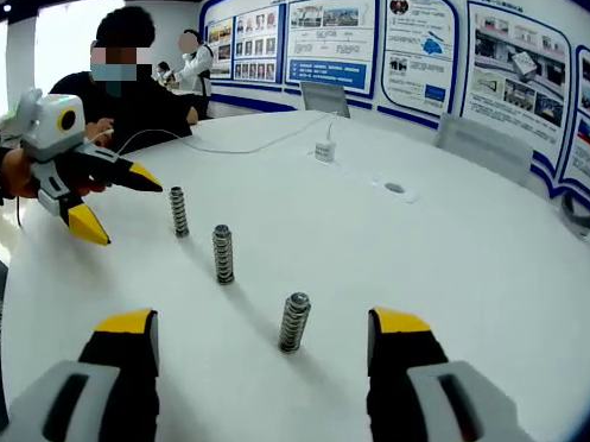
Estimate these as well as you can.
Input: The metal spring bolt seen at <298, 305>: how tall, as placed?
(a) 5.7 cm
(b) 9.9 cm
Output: a
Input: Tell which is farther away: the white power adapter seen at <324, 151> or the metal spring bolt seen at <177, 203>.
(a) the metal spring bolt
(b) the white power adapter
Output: b
